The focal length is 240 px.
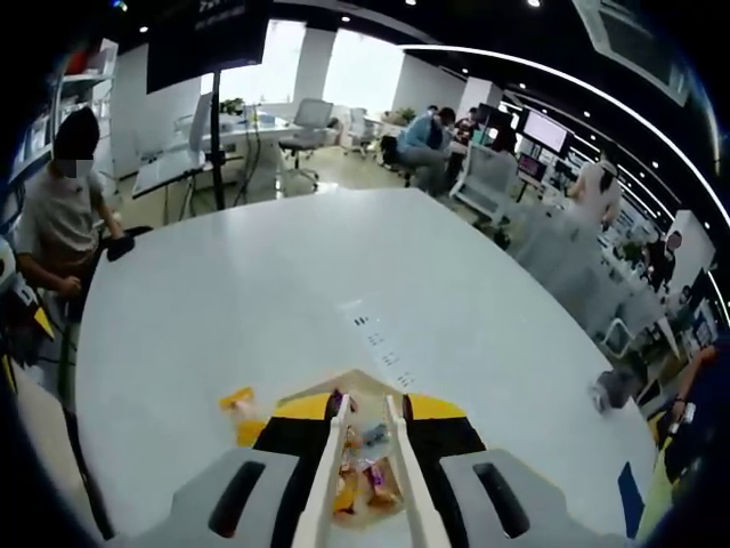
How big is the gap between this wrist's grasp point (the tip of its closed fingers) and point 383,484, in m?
0.188

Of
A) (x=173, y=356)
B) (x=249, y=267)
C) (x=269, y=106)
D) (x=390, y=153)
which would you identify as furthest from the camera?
(x=269, y=106)

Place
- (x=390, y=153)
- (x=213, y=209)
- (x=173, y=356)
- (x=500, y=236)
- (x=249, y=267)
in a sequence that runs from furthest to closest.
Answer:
(x=390, y=153) > (x=213, y=209) > (x=500, y=236) > (x=249, y=267) > (x=173, y=356)

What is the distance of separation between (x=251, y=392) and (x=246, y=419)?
0.041m

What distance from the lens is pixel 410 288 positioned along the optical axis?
497 mm

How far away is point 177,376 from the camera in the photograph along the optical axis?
0.831 feet

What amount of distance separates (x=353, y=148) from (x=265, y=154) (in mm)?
2353

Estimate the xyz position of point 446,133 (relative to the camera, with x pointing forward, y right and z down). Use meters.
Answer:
(2.059, 0.792, -1.529)

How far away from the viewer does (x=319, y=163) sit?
3241mm

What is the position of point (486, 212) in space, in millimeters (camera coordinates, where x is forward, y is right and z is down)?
(1653, 899, -528)

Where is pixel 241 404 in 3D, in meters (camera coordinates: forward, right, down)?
(0.250, -0.165, 0.159)

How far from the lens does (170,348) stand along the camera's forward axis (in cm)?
27.8

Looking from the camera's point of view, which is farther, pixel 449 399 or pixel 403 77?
pixel 403 77

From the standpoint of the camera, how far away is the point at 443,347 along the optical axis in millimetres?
401

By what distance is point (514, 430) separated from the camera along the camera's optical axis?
0.960 feet

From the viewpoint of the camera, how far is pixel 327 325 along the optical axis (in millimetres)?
389

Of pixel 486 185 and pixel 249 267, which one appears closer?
pixel 249 267

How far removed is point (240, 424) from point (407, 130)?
2.542 metres

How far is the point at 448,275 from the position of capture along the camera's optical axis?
557 mm

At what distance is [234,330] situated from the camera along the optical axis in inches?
13.36

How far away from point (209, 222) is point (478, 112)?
3882 millimetres

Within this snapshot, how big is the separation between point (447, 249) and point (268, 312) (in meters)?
0.492

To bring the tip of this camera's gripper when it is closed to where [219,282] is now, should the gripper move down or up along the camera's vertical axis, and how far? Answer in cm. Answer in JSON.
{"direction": "up", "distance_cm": 5.3}

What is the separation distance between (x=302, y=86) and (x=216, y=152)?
4.006 meters

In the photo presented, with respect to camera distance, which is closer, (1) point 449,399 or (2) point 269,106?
(1) point 449,399

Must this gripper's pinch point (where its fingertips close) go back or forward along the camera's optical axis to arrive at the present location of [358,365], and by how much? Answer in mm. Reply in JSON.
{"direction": "forward", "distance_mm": 220}

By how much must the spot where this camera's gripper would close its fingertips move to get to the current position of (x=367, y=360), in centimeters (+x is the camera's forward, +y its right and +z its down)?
(23.0, -1.4, 6.6)
